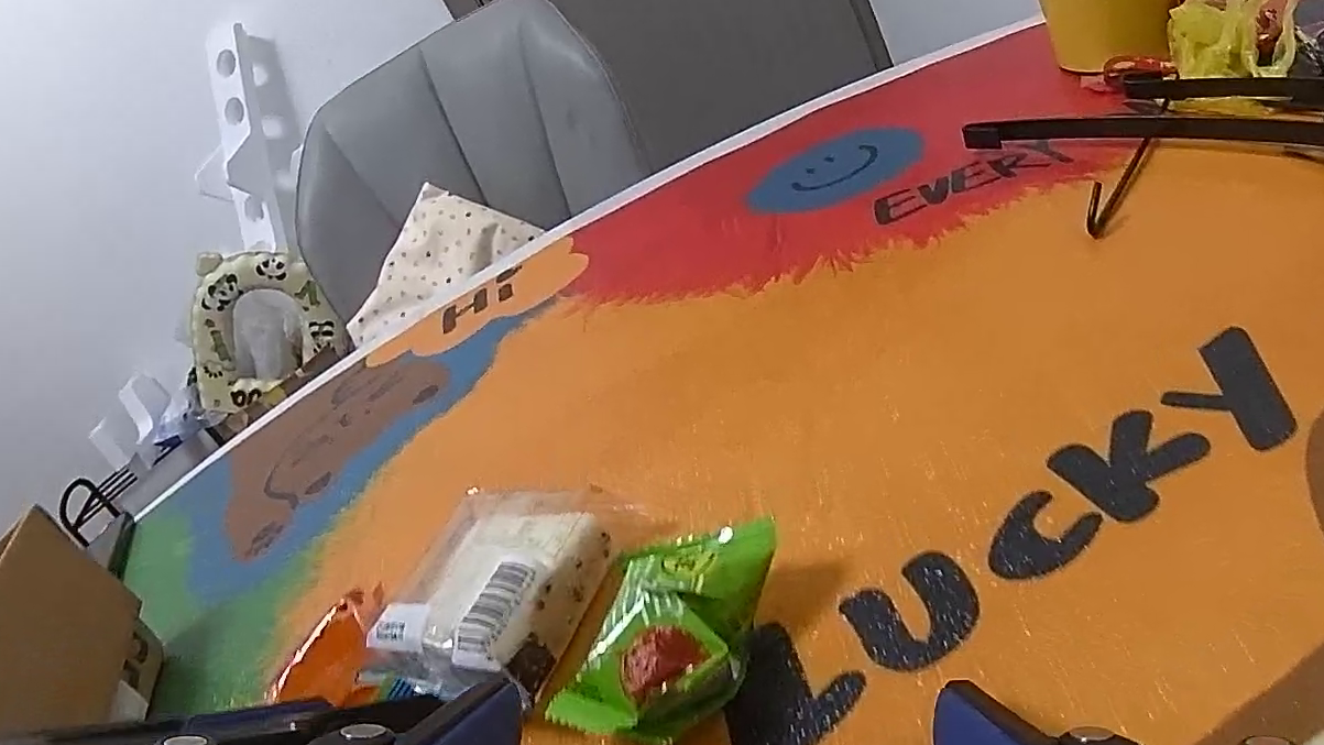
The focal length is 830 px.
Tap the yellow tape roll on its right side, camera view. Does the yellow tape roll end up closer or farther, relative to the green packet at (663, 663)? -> closer
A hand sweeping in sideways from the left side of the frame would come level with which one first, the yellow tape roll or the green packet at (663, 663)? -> the green packet
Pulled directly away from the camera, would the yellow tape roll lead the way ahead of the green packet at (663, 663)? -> yes
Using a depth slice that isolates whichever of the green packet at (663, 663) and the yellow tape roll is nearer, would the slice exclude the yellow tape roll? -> yes
